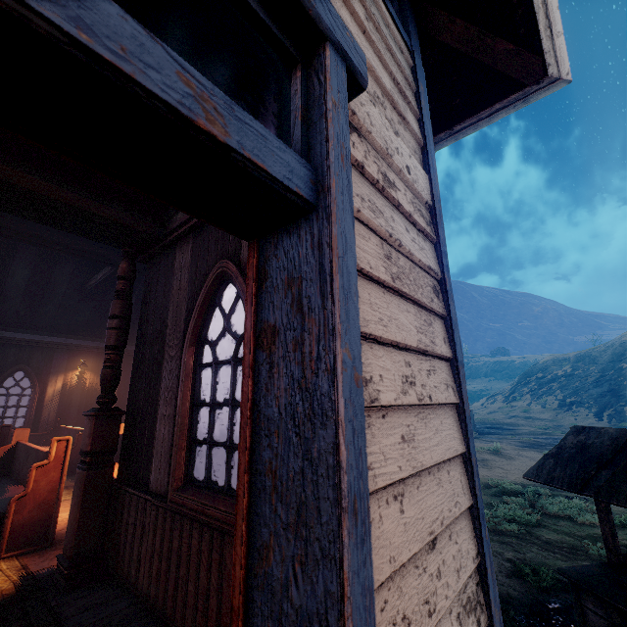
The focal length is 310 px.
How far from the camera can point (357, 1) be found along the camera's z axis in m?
1.50

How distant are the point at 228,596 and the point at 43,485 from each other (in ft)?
11.3

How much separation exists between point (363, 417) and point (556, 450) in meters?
4.75

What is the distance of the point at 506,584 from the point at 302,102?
22.0 ft

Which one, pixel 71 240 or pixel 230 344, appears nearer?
pixel 230 344

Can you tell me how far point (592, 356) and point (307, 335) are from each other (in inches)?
1959

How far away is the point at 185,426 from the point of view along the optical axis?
117 inches

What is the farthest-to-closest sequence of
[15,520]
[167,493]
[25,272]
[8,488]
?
[25,272]
[8,488]
[15,520]
[167,493]

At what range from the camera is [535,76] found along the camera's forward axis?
2.25 m

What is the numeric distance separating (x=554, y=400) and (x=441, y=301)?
40015 mm

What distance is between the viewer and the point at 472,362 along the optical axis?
78.6m

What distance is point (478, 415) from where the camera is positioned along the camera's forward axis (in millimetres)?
34625

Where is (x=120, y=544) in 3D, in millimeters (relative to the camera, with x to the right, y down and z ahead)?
(-2084, 2485, 3377)

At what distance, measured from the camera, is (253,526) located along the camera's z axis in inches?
27.5

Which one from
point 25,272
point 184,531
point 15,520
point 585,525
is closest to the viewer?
point 184,531

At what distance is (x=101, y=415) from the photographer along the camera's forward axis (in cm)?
357

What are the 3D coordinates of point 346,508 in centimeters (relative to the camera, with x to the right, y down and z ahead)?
(6, 36, 57)

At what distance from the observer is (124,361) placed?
13.0m

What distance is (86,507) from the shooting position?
3.33m

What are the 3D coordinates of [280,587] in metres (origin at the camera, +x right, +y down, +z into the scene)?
(-0.06, 0.54, 0.62)

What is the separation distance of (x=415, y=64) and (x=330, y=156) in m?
1.90

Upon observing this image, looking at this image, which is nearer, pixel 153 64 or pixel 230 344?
pixel 153 64

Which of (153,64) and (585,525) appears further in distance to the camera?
(585,525)
